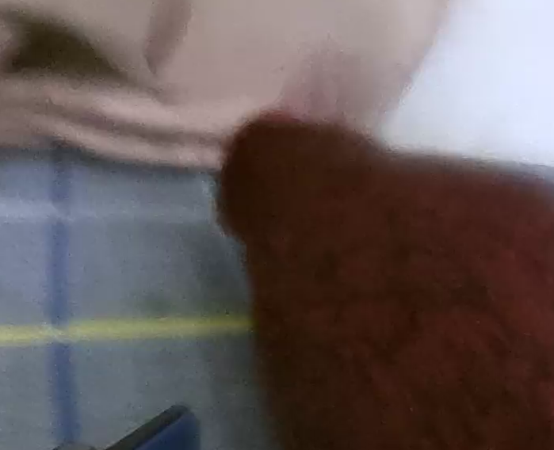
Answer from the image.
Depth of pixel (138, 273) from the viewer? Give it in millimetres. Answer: The depth is 317 millimetres.
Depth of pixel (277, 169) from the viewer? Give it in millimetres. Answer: The depth is 270 millimetres.
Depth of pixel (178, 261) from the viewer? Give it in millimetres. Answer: The depth is 333 millimetres.
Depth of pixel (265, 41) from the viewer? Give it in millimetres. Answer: The depth is 474 millimetres.
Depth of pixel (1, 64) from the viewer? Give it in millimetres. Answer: The depth is 383 millimetres.
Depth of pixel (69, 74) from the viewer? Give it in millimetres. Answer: The depth is 408 millimetres.
